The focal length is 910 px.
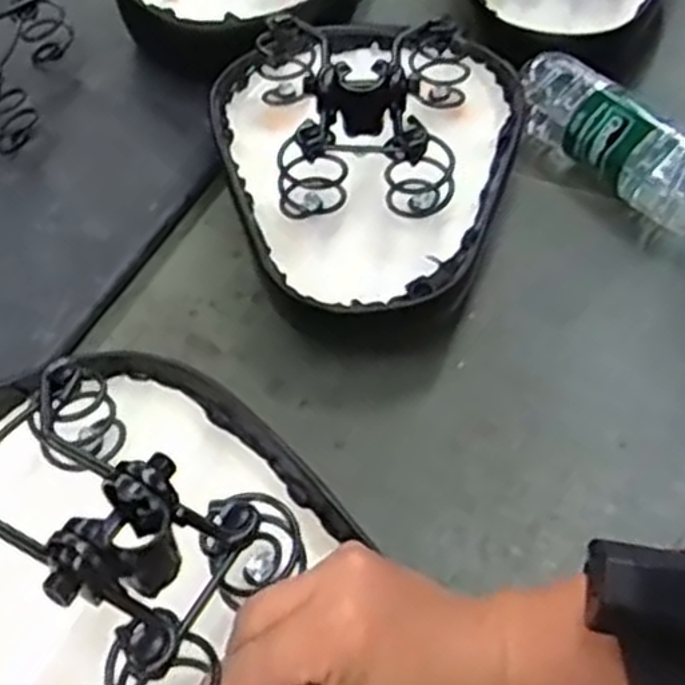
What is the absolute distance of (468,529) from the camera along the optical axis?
0.522 metres

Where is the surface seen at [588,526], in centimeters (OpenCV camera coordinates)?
(13.4, 9.8, 52.7)

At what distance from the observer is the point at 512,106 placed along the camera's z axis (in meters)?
0.623

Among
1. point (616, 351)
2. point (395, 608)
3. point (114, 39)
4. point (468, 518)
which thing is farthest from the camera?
point (114, 39)

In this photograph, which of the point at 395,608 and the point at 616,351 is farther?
the point at 616,351

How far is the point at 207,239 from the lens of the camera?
659 millimetres

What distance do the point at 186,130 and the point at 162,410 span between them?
0.287 metres

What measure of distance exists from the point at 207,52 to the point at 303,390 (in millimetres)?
309

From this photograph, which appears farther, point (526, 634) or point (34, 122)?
point (34, 122)

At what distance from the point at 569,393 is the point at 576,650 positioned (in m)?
0.205

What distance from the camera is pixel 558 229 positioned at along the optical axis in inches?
25.60

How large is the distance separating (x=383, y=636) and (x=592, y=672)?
89mm

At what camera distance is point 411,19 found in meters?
0.826

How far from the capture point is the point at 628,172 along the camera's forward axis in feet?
2.094

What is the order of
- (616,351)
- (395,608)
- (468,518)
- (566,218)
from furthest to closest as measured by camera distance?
(566,218) > (616,351) > (468,518) > (395,608)

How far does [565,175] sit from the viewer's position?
2.241ft

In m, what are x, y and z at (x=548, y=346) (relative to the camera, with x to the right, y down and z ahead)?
(0.128, 0.001, 0.585)

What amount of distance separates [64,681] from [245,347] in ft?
0.770

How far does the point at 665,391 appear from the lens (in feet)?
1.876

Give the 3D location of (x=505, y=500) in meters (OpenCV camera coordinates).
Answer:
(0.090, 0.085, 0.530)

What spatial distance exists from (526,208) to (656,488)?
8.61 inches

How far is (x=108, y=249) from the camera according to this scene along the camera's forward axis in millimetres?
632

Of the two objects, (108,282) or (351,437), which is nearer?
(351,437)
